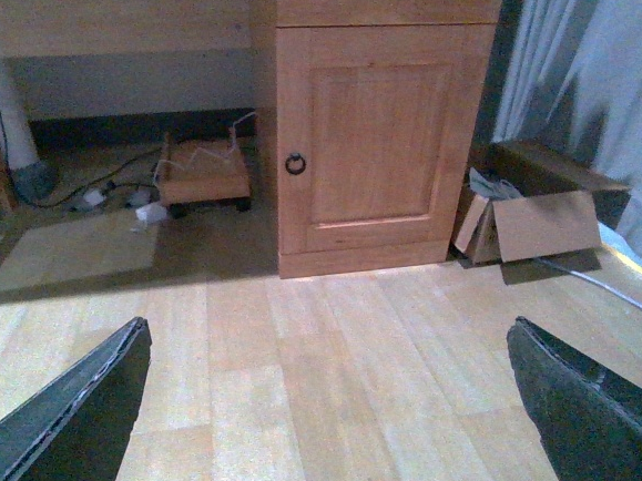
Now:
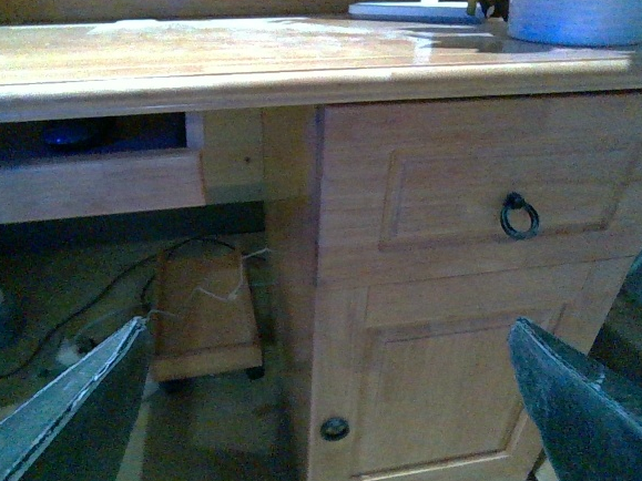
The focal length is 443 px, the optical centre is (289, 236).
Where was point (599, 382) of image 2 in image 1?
on the gripper
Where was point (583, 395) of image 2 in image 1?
on the gripper
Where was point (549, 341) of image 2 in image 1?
on the gripper
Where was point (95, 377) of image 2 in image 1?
on the gripper
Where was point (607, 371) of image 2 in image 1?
on the gripper
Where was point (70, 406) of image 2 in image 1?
on the gripper
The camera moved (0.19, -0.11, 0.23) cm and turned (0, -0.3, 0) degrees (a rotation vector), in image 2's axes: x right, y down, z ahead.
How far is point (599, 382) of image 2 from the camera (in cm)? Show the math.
In image 1: it moves with the camera, so can't triangulate
Depth by eye ~ 7.7 cm
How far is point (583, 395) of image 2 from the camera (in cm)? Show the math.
In image 1: it moves with the camera, so can't triangulate
Depth by eye ~ 7.8 cm
